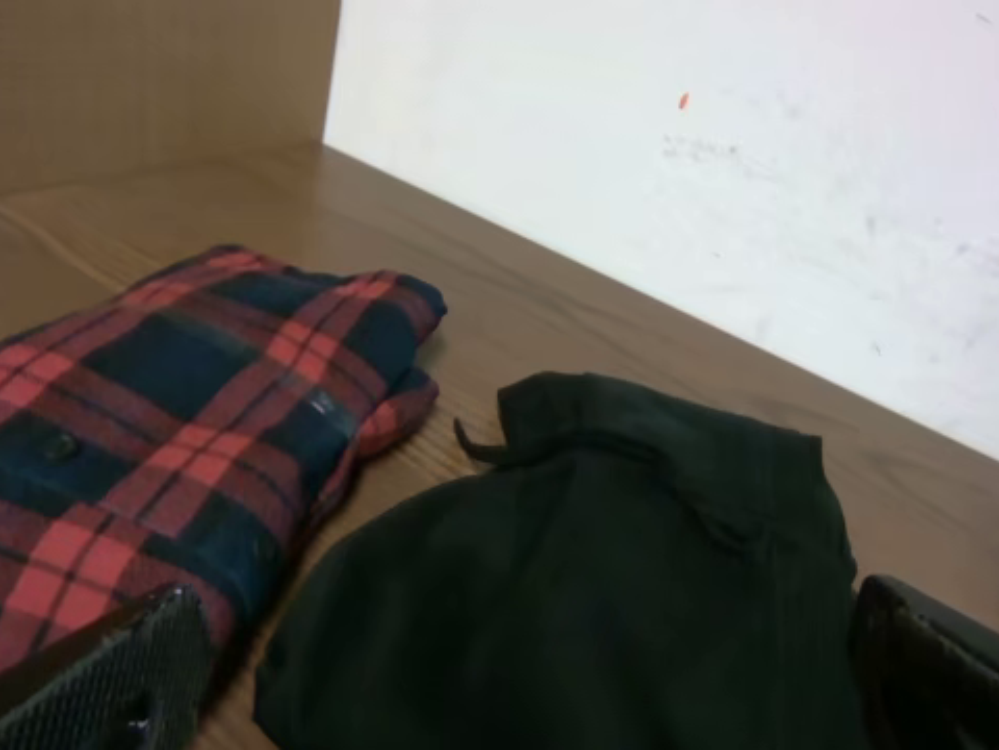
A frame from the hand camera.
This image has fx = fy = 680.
The answer for where the red plaid shirt at 123,461 is vertically in the image relative to the teal garment at 596,601 is up.
For the teal garment at 596,601 to get to the red plaid shirt at 123,461, it must be dragged across the image to the left.
